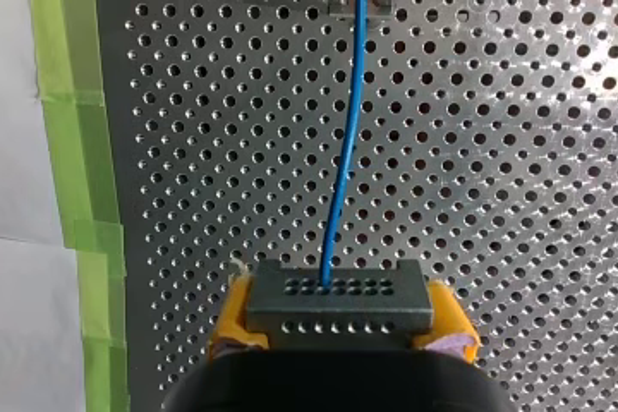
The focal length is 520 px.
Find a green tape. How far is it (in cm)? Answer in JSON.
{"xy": [76, 172], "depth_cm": 40.6}
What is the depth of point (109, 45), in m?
0.373
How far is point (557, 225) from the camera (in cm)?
38.1
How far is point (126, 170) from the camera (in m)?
0.401
